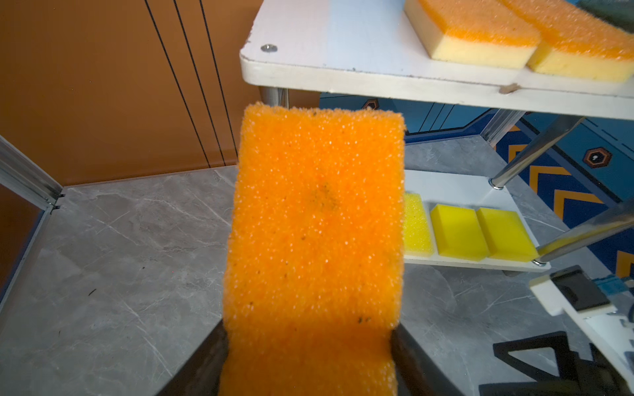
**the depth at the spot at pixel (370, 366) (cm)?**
7.6cm

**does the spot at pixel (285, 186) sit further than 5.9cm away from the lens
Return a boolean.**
True

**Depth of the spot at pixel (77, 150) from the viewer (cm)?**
45.8cm

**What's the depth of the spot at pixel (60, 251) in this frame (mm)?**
411mm

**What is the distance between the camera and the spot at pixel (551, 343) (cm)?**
26.7cm

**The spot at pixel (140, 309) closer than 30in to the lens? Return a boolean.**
True

